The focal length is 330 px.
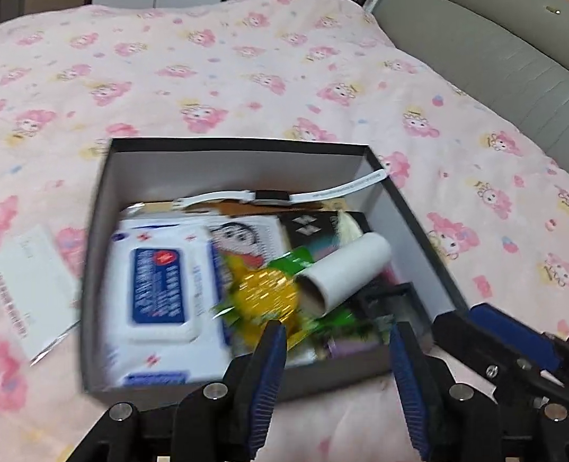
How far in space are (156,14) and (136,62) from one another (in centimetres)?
30.7

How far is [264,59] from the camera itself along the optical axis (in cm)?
73.7

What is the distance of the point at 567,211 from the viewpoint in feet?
1.40

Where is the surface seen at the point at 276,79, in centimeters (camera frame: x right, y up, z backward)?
(-2.6, 33.4, -66.8)

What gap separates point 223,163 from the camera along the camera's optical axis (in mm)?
345

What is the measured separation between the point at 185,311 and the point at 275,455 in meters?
0.14

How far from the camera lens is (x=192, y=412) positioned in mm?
68

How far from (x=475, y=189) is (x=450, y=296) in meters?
0.30

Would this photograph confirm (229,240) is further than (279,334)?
Yes

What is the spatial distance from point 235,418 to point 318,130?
546 millimetres

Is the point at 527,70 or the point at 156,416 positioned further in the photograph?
the point at 527,70

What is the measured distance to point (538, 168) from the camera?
0.51 meters

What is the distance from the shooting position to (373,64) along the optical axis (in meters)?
0.68

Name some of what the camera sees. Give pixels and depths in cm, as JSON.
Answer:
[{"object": "white watch strap", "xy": [284, 196], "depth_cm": 36.6}, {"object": "crinkly yellow-green wrapper", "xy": [268, 299], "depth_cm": 23.3}, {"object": "soft wipes pack", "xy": [162, 294], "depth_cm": 23.4}, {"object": "light cardboard tube", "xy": [343, 273], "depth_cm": 27.3}, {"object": "grey box", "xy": [252, 273], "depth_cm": 24.7}, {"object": "pink blanket", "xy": [231, 77], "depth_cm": 63.4}]

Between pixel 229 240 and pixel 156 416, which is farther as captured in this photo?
pixel 229 240

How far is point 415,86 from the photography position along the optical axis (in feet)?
2.10

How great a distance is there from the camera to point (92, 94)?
0.49 meters

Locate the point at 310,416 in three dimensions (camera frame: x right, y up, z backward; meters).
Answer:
(0.018, -0.164, -0.254)
